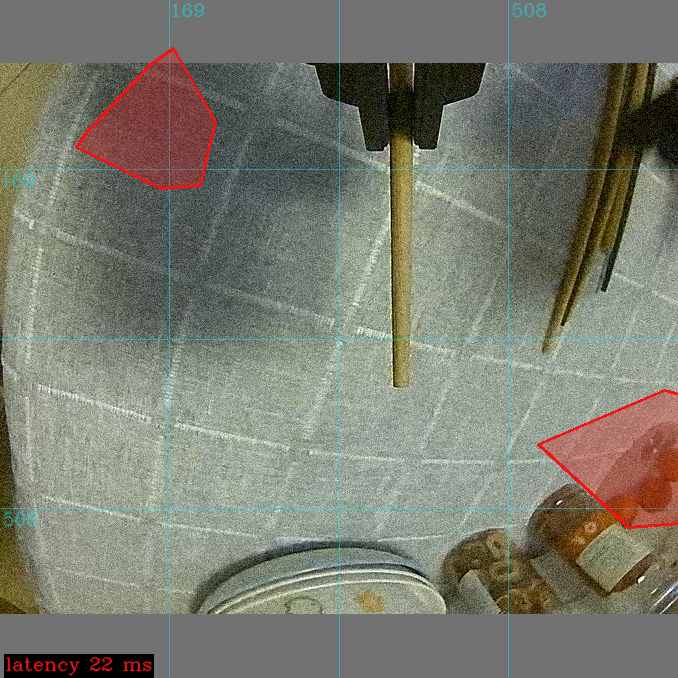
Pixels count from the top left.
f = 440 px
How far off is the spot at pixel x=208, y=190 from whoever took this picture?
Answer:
Looks like 16.1 centimeters.
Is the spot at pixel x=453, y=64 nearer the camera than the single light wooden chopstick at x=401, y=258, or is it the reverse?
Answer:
I'd say the spot at pixel x=453, y=64.
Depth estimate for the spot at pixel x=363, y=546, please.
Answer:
27.8 centimeters, roughly.
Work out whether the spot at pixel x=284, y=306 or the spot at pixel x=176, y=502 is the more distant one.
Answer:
The spot at pixel x=176, y=502 is deeper.
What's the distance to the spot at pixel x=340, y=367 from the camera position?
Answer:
Approximately 21.1 centimeters.
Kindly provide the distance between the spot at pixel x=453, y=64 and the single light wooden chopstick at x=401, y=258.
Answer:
6.4 centimeters
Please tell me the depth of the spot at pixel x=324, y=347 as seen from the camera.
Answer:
The depth is 20.4 centimeters.
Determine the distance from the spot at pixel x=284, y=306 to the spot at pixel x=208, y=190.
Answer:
Around 5.9 centimeters, point to point.
